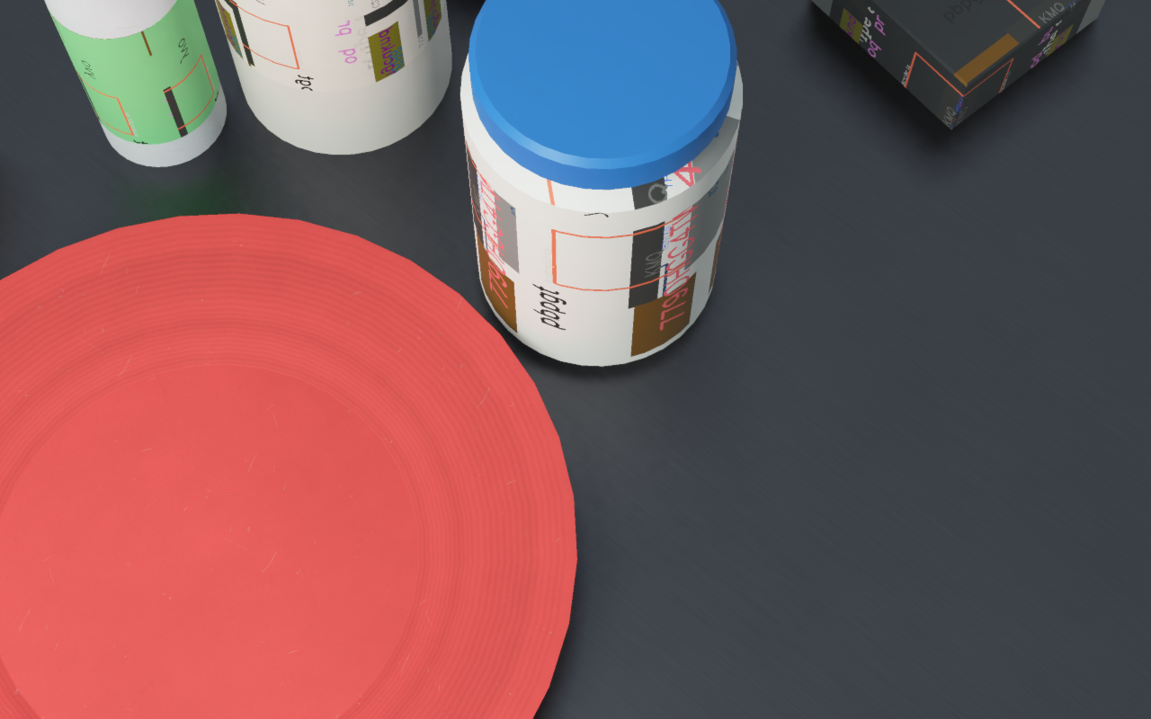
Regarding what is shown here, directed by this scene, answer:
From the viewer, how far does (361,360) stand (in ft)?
1.875

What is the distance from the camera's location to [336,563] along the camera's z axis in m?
0.548

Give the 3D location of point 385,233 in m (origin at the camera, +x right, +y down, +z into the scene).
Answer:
(-0.065, -0.043, 0.601)

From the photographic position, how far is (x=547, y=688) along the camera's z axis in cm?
51.9

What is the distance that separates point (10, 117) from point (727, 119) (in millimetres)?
275

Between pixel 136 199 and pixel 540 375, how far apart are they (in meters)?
0.155

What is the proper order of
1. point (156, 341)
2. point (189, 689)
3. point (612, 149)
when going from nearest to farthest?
1. point (612, 149)
2. point (189, 689)
3. point (156, 341)

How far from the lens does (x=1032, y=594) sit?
548mm

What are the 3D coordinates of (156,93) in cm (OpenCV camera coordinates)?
(-13.7, -8.7, 57.3)

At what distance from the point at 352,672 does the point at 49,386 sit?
13.8 centimetres

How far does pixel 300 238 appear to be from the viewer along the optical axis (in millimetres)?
582

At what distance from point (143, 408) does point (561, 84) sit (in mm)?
189

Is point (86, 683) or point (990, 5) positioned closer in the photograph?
point (86, 683)

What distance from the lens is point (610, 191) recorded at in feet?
1.572

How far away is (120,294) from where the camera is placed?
22.73 inches

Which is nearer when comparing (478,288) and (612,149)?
(612,149)

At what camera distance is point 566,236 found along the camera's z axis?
19.54 inches
